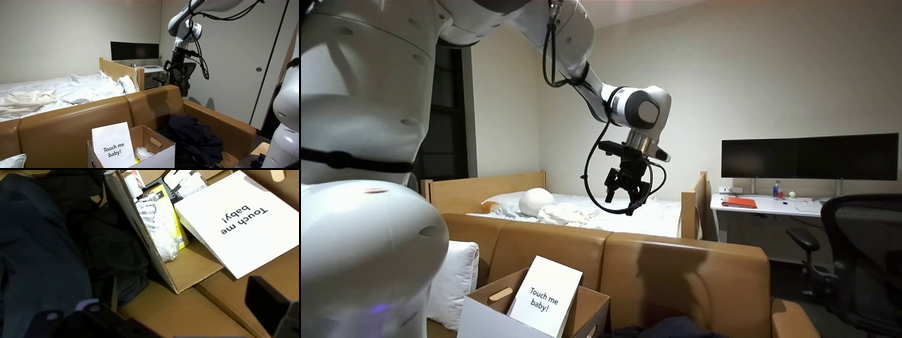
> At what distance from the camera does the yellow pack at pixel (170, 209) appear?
~73.4 centimetres
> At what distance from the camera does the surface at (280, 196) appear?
~67.6 centimetres
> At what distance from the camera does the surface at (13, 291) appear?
~40.7 centimetres
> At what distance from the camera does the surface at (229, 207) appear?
~69.3 centimetres
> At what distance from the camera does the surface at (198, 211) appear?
~71.0 centimetres
